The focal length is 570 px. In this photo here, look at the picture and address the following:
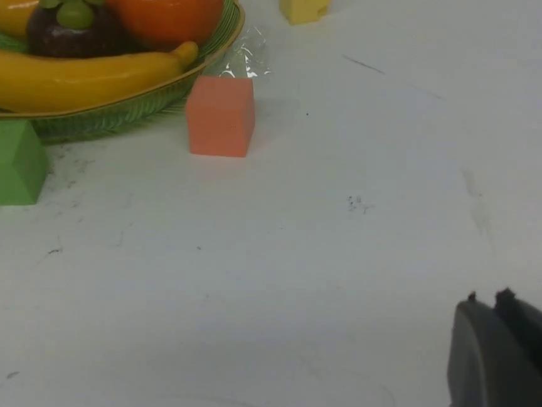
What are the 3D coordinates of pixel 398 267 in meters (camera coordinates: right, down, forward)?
(0.062, 0.031, 0.278)

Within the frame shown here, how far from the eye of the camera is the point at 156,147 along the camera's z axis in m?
0.352

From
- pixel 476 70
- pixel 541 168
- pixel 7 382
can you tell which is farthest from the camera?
pixel 476 70

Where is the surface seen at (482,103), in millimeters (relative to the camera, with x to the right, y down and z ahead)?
(140, -66, 379)

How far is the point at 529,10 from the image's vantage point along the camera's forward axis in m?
0.476

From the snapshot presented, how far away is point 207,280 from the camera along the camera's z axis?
274 millimetres

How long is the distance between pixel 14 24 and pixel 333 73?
23.4 centimetres

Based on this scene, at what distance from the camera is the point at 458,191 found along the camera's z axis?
1.038 ft

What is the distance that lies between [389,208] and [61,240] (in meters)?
0.175

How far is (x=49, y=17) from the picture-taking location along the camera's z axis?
36.6cm

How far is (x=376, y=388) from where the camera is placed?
23.2 centimetres

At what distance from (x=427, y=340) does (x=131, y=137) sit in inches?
8.52

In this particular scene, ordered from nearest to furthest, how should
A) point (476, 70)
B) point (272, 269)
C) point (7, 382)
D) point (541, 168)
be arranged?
point (7, 382)
point (272, 269)
point (541, 168)
point (476, 70)

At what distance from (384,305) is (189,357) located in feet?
0.298

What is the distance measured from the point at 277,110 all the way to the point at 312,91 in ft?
0.108

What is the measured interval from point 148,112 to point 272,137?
79 mm

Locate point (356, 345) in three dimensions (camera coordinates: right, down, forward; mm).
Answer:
(37, 62, 247)

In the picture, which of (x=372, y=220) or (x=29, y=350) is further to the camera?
(x=372, y=220)

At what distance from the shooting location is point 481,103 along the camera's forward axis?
1.243ft

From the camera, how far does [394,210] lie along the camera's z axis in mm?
307

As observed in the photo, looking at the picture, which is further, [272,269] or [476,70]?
[476,70]

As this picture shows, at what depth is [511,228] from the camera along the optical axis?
296 millimetres

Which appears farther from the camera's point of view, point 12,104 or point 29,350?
point 12,104
